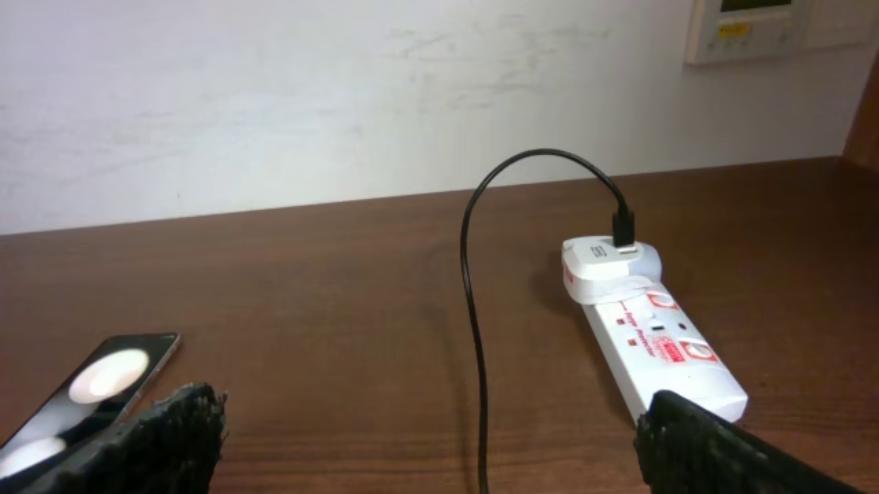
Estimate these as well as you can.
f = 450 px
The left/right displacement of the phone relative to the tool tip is 26.8 cm to the left.
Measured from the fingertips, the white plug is 27.3 cm away.
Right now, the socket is 25.9 cm from the gripper tips.
